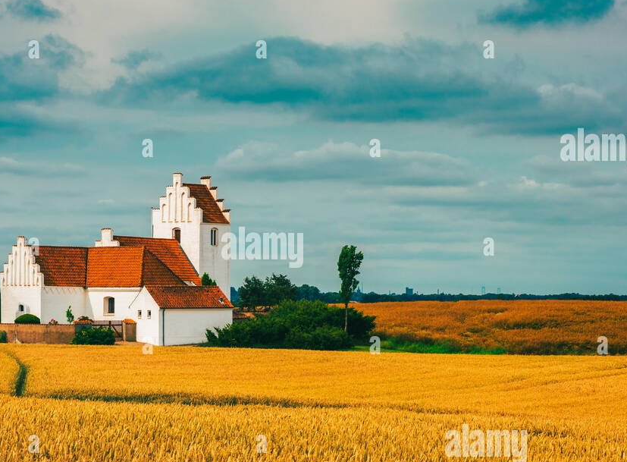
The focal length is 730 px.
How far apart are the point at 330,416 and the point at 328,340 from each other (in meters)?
36.5

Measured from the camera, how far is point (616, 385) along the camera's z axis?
1280 inches

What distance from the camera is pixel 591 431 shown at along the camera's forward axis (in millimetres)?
17194

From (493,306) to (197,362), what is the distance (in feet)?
142

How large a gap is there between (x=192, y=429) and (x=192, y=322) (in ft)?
145

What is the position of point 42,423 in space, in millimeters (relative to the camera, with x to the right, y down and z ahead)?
(-5603, 3972, 14490)

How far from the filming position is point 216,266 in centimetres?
7757

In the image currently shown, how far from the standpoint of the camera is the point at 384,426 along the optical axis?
627 inches

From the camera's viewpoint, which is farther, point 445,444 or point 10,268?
point 10,268

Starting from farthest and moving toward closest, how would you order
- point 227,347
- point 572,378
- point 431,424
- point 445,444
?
point 227,347 → point 572,378 → point 431,424 → point 445,444

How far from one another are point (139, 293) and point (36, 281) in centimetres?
1016

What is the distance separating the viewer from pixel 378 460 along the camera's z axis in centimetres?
1164

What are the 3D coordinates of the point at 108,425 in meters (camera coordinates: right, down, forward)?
(-4.30, 4.08, 14.79)

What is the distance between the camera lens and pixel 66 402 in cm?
1900

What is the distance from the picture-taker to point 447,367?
1526 inches

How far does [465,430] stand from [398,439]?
1930 mm

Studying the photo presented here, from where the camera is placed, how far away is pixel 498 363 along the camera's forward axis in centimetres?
4093

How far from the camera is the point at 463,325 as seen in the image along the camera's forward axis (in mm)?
60613

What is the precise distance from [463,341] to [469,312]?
16405 millimetres

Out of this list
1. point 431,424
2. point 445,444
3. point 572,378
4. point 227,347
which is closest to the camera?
point 445,444

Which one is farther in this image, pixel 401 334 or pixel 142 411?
pixel 401 334

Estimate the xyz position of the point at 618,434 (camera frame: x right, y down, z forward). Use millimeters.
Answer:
(6907, 4631, 16804)

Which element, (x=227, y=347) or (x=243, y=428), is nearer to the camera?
(x=243, y=428)
